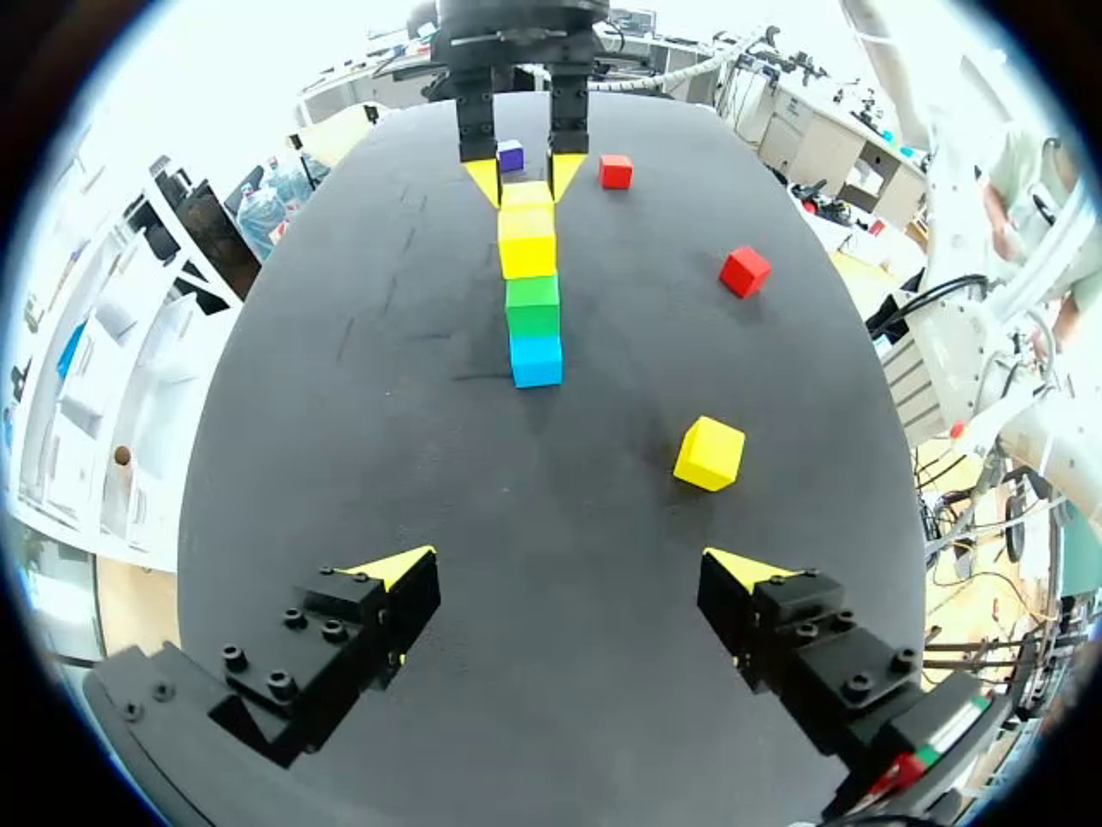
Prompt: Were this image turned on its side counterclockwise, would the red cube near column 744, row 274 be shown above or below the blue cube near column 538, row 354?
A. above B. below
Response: A. above

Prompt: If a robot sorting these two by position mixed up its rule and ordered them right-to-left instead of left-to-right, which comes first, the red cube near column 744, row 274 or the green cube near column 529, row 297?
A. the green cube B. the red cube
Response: B. the red cube

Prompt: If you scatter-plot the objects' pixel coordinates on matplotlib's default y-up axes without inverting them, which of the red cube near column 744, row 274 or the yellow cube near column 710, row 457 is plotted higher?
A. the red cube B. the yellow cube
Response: B. the yellow cube

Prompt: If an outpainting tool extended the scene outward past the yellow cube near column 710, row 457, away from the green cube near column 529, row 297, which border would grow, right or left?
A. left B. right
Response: B. right

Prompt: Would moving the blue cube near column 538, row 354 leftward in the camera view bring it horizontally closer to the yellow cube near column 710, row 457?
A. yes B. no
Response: B. no

